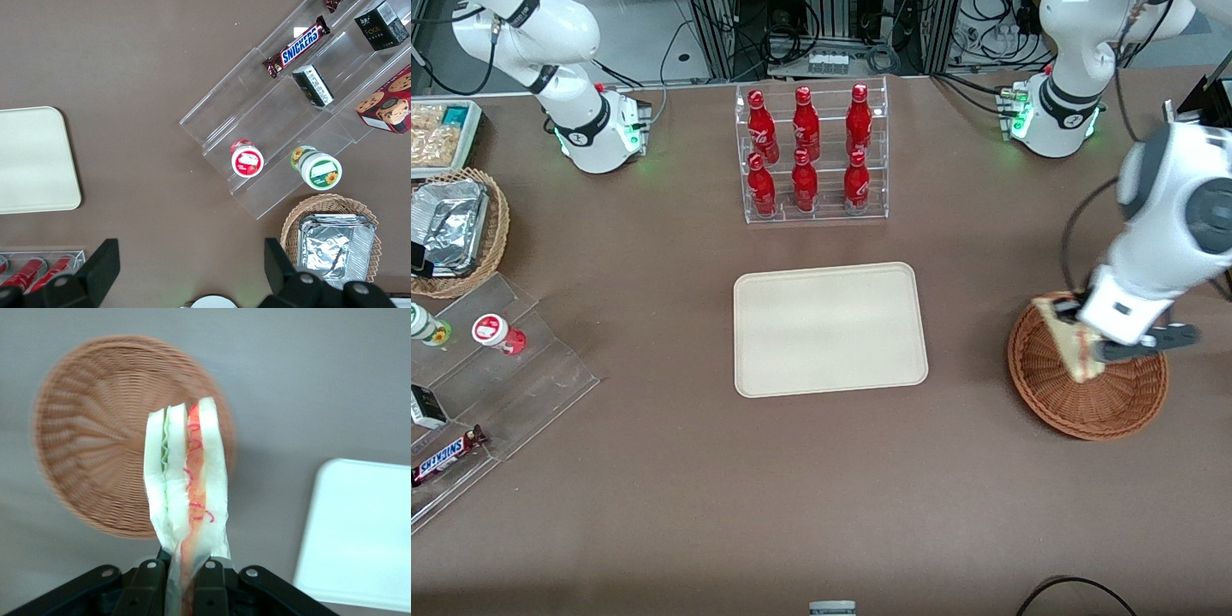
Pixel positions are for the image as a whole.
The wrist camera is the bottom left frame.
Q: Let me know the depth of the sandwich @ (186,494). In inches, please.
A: 5.6 in.
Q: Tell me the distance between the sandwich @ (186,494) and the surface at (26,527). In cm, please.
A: 46.1 cm.
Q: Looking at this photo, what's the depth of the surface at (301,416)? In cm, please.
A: 38.6 cm.
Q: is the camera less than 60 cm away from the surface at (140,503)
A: Yep.
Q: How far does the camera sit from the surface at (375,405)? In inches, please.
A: 14.8 in.
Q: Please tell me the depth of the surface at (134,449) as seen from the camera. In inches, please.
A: 15.7 in.
